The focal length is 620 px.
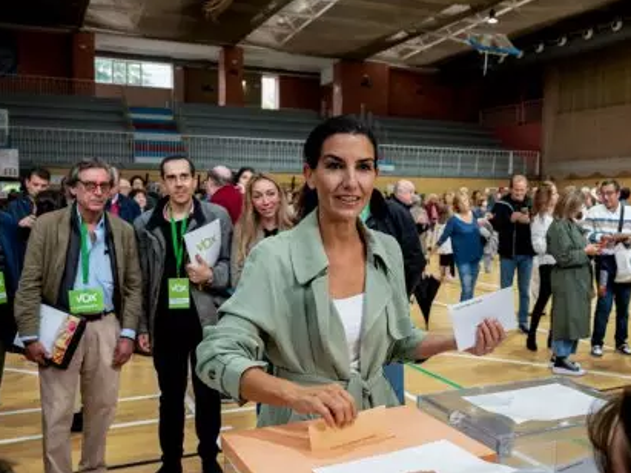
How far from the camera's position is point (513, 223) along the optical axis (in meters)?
6.89

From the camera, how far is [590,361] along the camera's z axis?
5.86m

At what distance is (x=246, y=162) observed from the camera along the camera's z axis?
763 inches

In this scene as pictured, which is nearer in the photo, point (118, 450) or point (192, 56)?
point (118, 450)

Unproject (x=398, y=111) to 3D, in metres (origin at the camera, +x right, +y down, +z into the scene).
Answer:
(3.60, -5.41, 26.57)

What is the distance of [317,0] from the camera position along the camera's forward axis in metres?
17.1

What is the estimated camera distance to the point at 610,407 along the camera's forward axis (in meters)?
1.03

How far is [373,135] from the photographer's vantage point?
1.70 meters

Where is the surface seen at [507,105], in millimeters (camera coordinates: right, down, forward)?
(8229, -5622, 26052)

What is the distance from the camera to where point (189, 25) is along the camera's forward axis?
65.7 feet

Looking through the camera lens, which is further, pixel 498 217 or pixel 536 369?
pixel 498 217

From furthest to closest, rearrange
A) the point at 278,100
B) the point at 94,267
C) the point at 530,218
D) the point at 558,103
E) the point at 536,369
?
the point at 278,100, the point at 558,103, the point at 530,218, the point at 536,369, the point at 94,267

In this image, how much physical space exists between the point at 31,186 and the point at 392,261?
15.9 feet

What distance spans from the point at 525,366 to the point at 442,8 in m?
14.0

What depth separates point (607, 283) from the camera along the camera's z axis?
5882mm

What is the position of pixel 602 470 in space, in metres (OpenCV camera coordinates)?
(0.48, 0.39, 1.00)

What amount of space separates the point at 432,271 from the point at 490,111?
15852 mm

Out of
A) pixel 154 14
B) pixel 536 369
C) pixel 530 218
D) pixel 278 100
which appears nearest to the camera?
pixel 536 369

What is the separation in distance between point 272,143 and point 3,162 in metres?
7.89

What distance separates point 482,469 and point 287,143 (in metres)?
19.5

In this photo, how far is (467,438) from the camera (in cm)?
131

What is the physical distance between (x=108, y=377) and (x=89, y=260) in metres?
0.62

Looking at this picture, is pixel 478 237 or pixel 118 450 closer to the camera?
pixel 118 450
